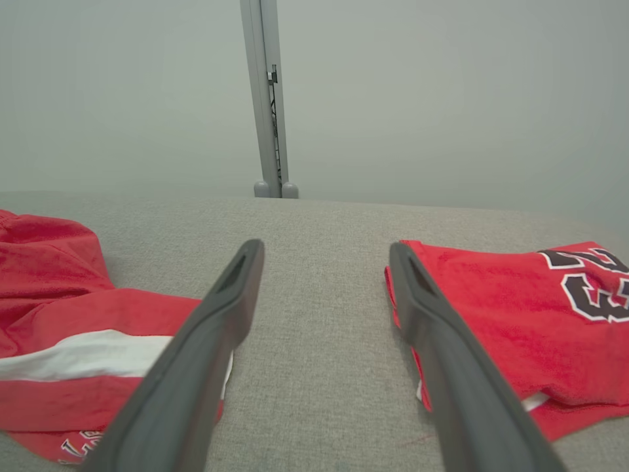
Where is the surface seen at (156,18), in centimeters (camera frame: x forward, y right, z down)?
(61.3, -30.3, -41.7)

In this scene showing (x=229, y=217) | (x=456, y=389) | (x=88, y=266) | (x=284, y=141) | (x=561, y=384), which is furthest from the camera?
(x=284, y=141)

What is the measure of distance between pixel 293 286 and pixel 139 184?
0.721m

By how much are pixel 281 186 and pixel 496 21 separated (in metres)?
0.539

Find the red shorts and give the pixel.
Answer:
(23, 322)

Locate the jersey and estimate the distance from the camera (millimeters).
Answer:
(542, 314), 235 millimeters

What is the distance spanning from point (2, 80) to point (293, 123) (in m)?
0.696

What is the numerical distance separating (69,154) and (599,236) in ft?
3.649

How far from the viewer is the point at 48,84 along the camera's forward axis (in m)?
0.729

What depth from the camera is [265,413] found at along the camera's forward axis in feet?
0.707

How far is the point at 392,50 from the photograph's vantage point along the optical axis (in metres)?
0.577

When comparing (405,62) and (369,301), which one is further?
(405,62)

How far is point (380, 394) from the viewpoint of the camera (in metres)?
0.221

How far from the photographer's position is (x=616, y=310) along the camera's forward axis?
24.2 centimetres

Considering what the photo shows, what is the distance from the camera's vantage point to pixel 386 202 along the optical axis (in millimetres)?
763

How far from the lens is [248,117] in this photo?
70.0cm

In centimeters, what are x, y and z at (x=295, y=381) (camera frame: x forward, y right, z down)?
(23.1, -1.3, 10.4)

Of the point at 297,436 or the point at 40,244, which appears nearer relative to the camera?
the point at 297,436

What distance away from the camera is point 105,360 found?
19.0 centimetres
